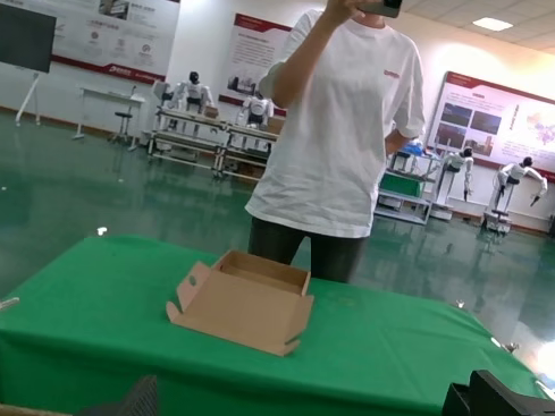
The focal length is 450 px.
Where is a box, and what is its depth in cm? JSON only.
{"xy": [250, 300], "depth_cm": 105.4}
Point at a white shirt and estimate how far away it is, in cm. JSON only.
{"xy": [318, 185], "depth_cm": 130.8}
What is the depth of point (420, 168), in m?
7.408
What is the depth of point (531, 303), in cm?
442.5
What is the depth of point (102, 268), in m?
1.092
